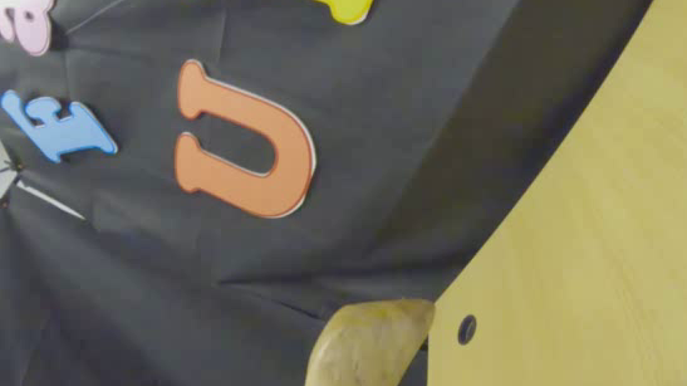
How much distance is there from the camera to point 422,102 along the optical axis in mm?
633

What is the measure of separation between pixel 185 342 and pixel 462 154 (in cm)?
87.4

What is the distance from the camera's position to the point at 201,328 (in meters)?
1.018

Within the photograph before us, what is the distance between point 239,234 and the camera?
96.4 centimetres

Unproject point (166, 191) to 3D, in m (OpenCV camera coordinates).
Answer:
(-0.418, -0.019, 0.923)

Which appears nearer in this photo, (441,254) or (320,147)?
(320,147)

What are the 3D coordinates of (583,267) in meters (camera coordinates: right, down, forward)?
(0.297, 0.088, 0.440)

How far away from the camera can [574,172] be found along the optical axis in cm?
53.4

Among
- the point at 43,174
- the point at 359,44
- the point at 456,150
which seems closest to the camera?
the point at 359,44

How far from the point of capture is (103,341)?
92.5cm

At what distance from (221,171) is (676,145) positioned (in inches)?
30.96

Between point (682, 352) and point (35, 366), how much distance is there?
125.9 cm

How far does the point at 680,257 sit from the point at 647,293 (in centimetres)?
5.6

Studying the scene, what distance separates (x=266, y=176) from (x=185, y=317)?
540mm

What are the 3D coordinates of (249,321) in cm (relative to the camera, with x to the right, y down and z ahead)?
(-25.9, 38.9, 105.7)

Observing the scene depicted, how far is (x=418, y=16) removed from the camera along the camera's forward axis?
0.534 m

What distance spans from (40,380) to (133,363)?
28.3 centimetres

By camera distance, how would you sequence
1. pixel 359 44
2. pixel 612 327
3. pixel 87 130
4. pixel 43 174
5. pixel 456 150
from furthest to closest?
pixel 43 174 > pixel 87 130 > pixel 456 150 > pixel 359 44 > pixel 612 327

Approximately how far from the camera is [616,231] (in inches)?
16.00

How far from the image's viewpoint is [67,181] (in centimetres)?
97.7

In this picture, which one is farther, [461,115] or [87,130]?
[87,130]

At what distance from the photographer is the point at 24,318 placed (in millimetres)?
845

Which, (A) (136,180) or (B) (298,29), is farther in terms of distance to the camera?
(A) (136,180)
